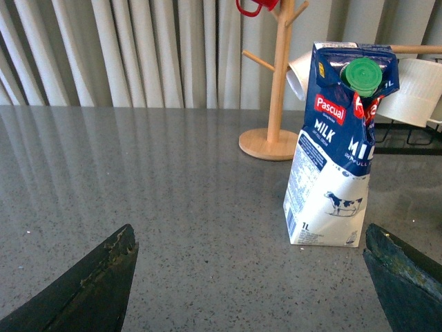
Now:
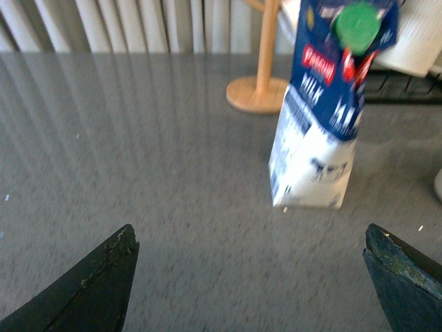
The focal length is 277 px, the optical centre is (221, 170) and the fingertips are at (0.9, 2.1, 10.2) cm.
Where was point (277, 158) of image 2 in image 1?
[293, 196]
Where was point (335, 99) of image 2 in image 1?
[348, 137]
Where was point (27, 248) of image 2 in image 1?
[45, 281]
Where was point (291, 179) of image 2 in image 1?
[308, 215]
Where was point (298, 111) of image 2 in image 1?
[312, 151]
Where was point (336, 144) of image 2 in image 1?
[351, 179]
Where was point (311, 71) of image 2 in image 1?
[323, 114]
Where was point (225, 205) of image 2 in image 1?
[243, 242]
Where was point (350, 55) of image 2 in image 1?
[359, 99]
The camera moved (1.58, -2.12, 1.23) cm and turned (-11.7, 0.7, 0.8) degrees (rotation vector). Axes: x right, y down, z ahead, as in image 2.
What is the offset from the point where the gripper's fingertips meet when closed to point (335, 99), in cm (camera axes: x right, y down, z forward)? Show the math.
Same point in image 1: (348, 137)
Lens distortion: small
Corrected for the turn = (348, 137) rotated by (11.7, -0.7, -0.8) degrees = (349, 76)
Shift in y = 76 - 99 = -23 px
Pixels from centre = 76 - 170 = -94 px
Depth = (focal length · move down - pixels from centre · move ahead) / shift = (277 · (-2.12) - (-94) · 1.23) / (-23) = (-587.24 - (-115.62)) / (-23) = -471.62 / (-23) = 20.5 cm
Right of the camera ≈ 8.6 cm
Down from the camera ≈ -5.3 cm
Offset = (right, down, depth) - fingertips = (8.6, -5.3, 20.5) - (0.9, 2.1, 10.2) = (7.7, -7.4, 10.3) cm
Between the fingers? no
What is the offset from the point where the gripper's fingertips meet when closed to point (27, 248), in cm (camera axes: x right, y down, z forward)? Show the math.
Same point in image 1: (45, 281)
Lens distortion: small
Corrected for the turn = (45, 281) rotated by (11.7, -0.7, -0.8) degrees = (52, 222)
Shift in y = 222 - 248 = -26 px
Pixels from centre = 222 - 170 = 52 px
Depth = (focal length · move down - pixels from centre · move ahead) / shift = (277 · (-2.12) - 52 · 1.23) / (-26) = (-587.24 - 63.96) / (-26) = -651.2 / (-26) = 25.0 cm
Right of the camera ≈ -17.8 cm
Down from the camera ≈ 7.2 cm
Offset = (right, down, depth) - fingertips = (-17.8, 7.2, 25.0) - (0.9, 2.1, 10.2) = (-18.7, 5.1, 14.8) cm
Between the fingers? no
